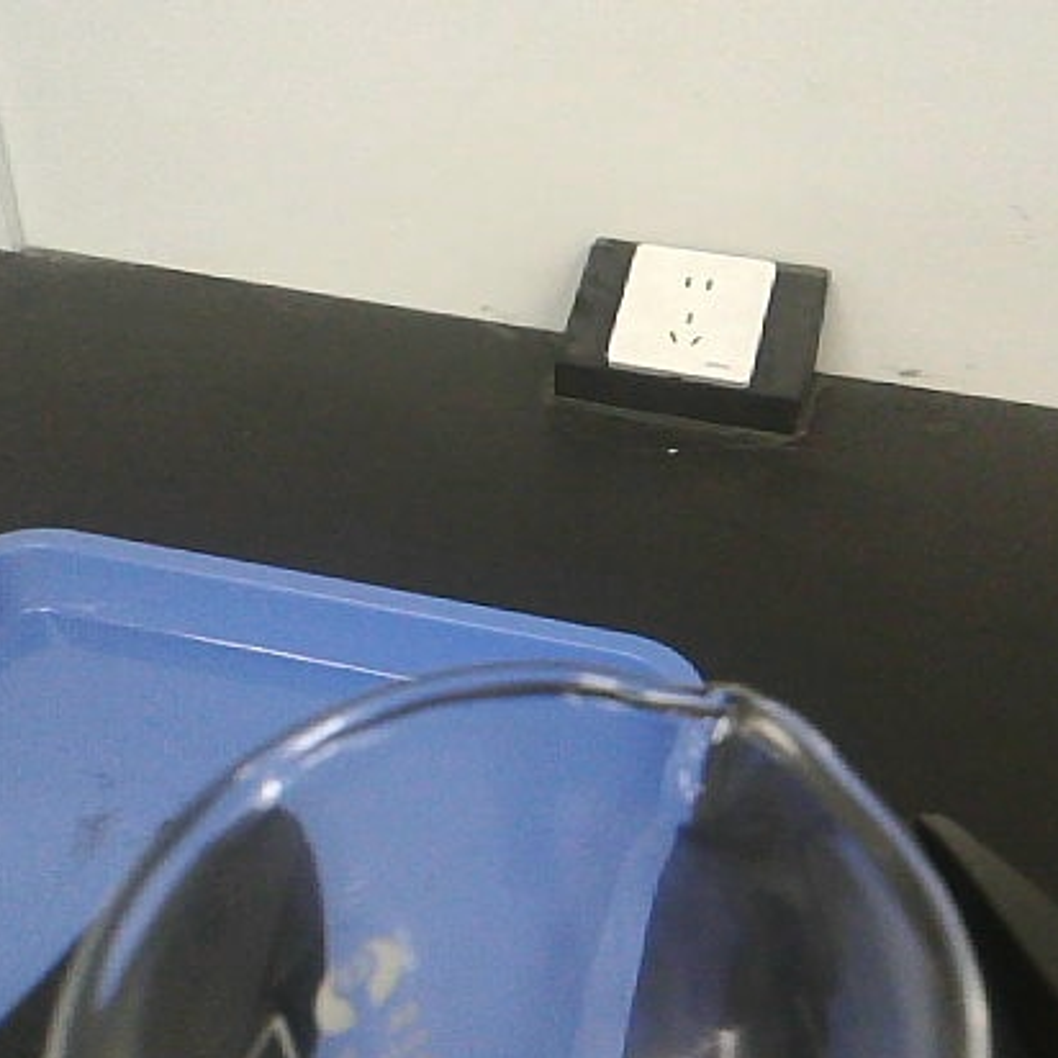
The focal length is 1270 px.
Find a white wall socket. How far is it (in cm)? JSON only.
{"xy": [694, 306], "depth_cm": 75.3}
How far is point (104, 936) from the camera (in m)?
0.092
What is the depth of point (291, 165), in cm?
82.8
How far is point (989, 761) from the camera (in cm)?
51.6
